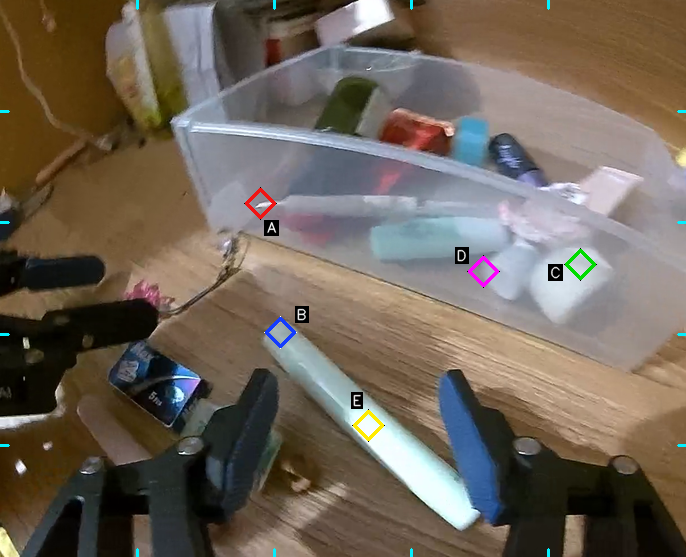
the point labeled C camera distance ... 10.7 centimetres
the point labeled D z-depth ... 13.6 centimetres
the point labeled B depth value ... 14.1 centimetres
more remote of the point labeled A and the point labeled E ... the point labeled A
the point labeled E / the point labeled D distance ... 7.6 centimetres
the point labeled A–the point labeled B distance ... 7.1 centimetres
